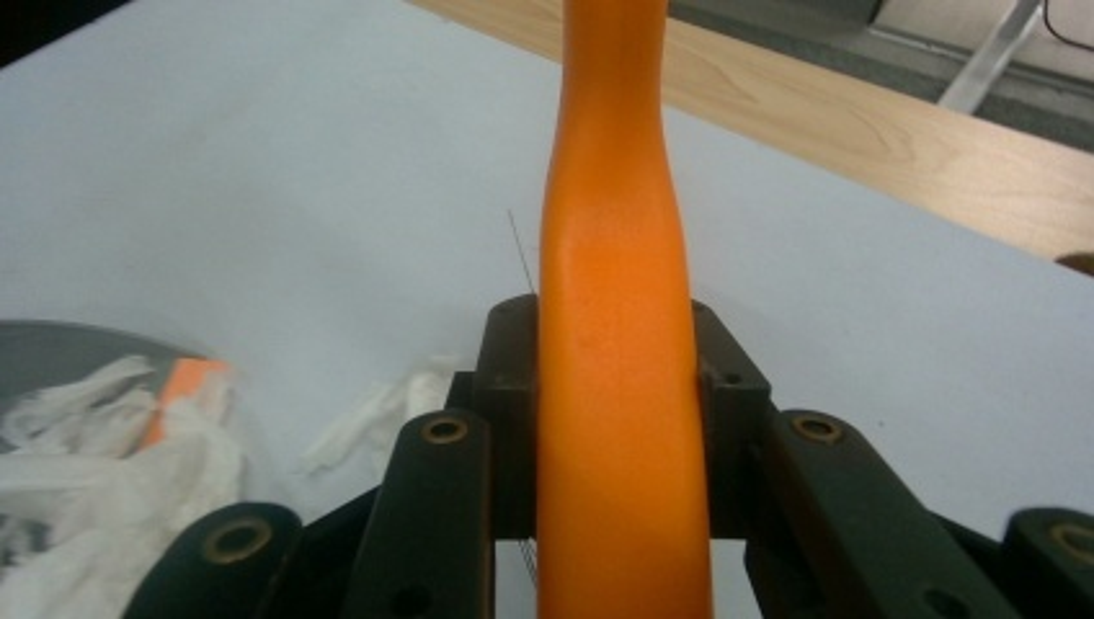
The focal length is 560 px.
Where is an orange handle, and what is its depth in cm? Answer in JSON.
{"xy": [625, 537], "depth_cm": 6.9}
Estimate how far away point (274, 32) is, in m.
0.33
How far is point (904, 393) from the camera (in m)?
0.18
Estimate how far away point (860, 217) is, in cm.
22.6
